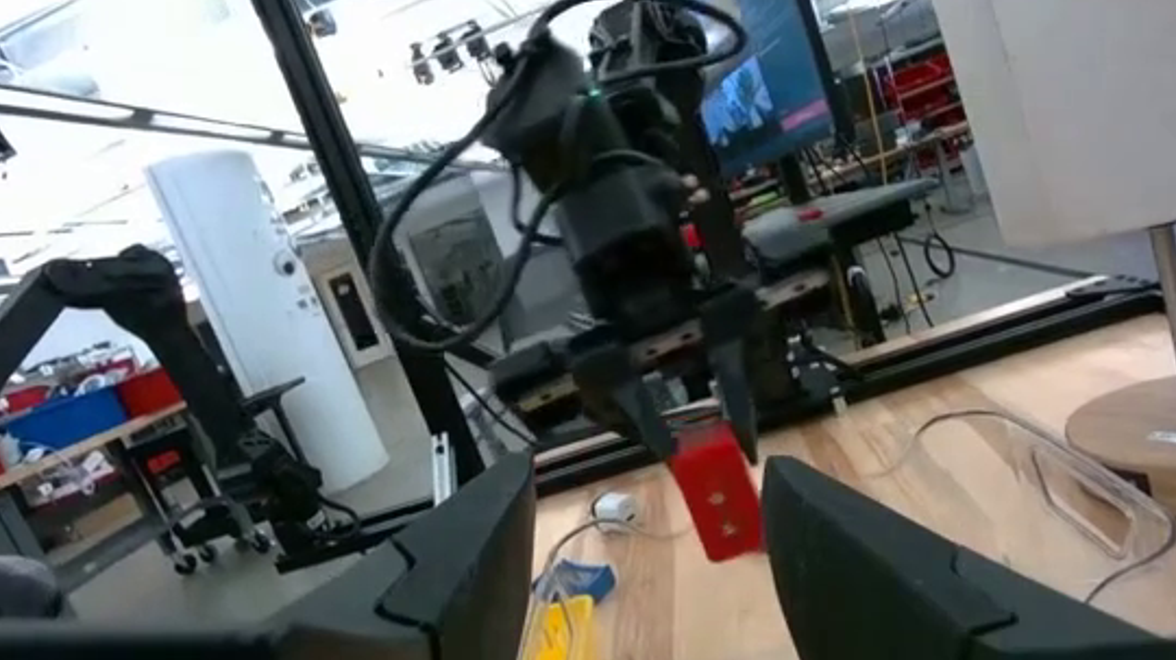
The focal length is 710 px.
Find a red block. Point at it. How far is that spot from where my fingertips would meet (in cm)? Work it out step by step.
Where the fingertips would meet: at (652, 484), depth: about 10.9 cm
Red block: at (706, 465), depth: about 28.6 cm
Ahead = object depth - fingertip depth = 28.6 - 10.9 = 17.7 cm
Right of the fingertips: about 3.9 cm
Down from the fingertips: about 2.2 cm
Distance = sqrt(ahead^2 + right^2 + down^2) = sqrt(17.7^2 + 3.9^2 + 2.2^2) = 18.3 cm
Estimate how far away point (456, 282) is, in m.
4.836
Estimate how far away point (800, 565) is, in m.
0.091
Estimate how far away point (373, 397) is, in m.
4.935
